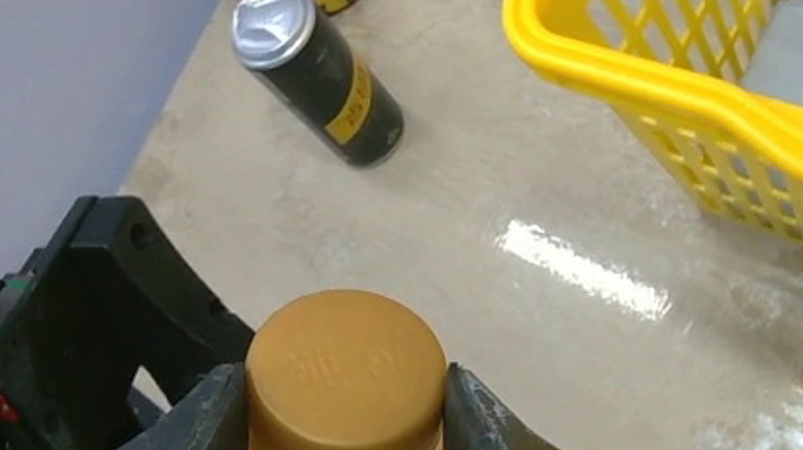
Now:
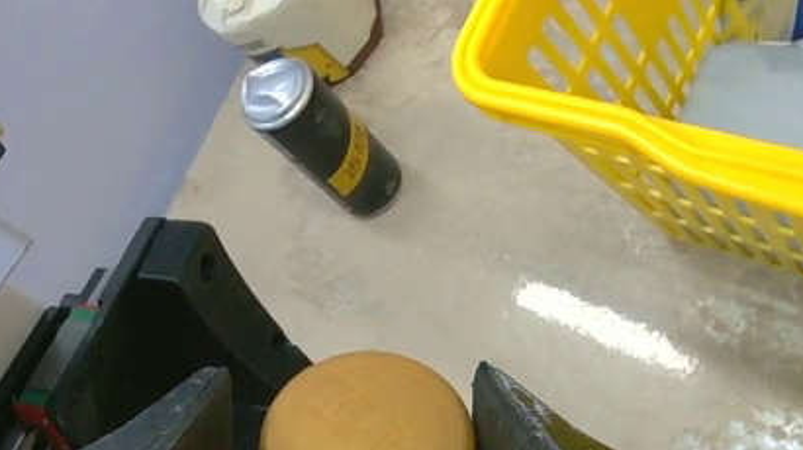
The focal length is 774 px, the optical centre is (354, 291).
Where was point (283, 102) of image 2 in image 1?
[280, 38]
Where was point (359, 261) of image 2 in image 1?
[354, 215]
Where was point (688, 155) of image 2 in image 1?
[802, 147]
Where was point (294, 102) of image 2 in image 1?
[293, 39]
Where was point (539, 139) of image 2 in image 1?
[560, 90]
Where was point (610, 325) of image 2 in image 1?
[629, 303]
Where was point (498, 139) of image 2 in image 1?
[513, 88]
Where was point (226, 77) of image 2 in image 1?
[209, 0]
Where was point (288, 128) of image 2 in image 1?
[285, 67]
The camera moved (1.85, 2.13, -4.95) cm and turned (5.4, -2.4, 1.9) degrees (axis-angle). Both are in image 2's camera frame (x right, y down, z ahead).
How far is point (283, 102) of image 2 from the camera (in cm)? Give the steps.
Same point in image 1: (280, 38)
Lens distortion: small
Without the rotation = (280, 38) rotated by (-5.4, 2.4, -1.9) degrees = (307, 119)
Disparity in x = 307 - 283 = 24 px
Pixels from centre = 307 - 354 = -47 px
Depth = (focal length * move right - pixels from centre * move ahead) / disparity = (774 * 1.85 - (-47) * (-4.95)) / 24 = (1431.9 - 232.65) / 24 = 1199.25 / 24 = 50.0 cm
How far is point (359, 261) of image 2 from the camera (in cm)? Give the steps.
Same point in image 1: (354, 215)
Lens distortion: small
Without the rotation = (354, 215) rotated by (-5.4, 2.4, -1.9) degrees = (385, 288)
Disparity in y = 288 - 261 = 27 px
Pixels from centre = 288 - 291 = -3 px
Depth = (focal length * move down - pixels from centre * move ahead) / disparity = (774 * 2.13 - (-3) * (-4.95)) / 27 = (1648.62 - 14.85) / 27 = 1633.77 / 27 = 60.5 cm
